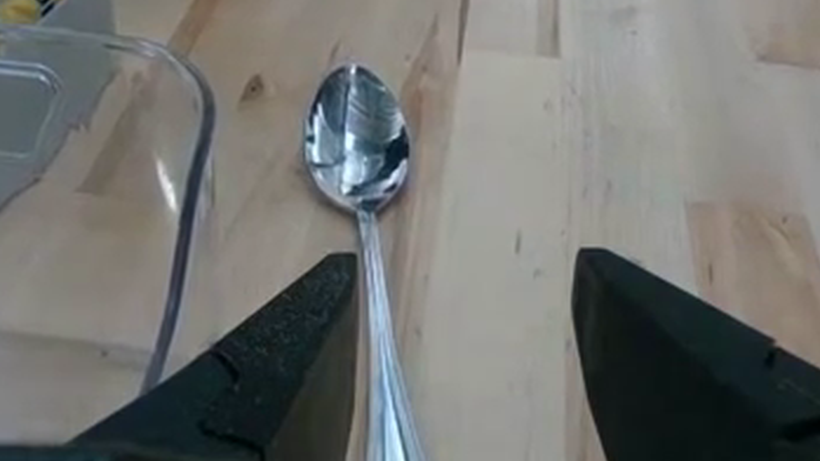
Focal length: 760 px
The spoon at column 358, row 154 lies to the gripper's left.
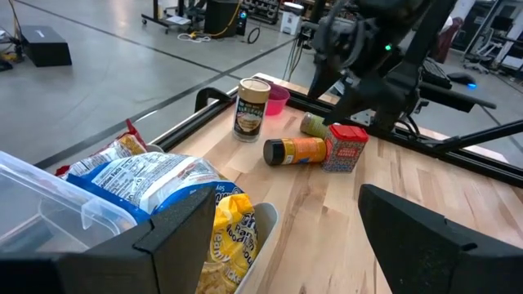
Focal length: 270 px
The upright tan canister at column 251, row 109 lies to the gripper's left.
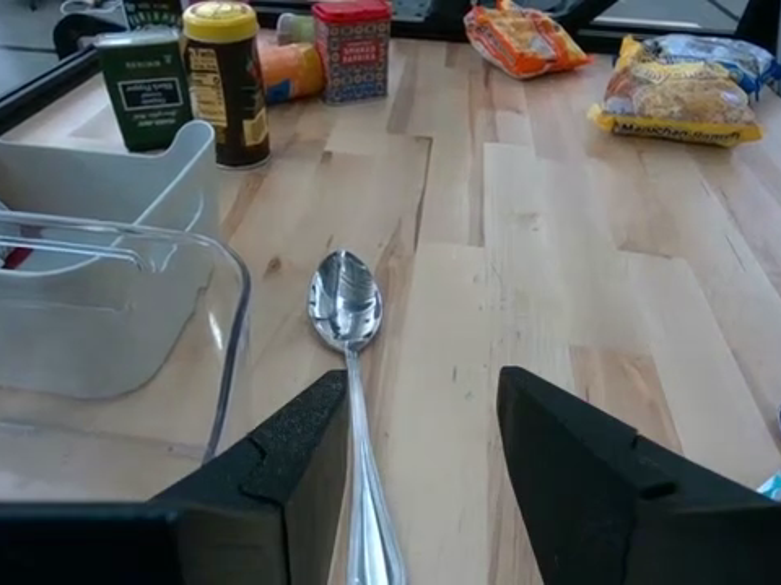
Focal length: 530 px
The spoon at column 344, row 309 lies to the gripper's left.
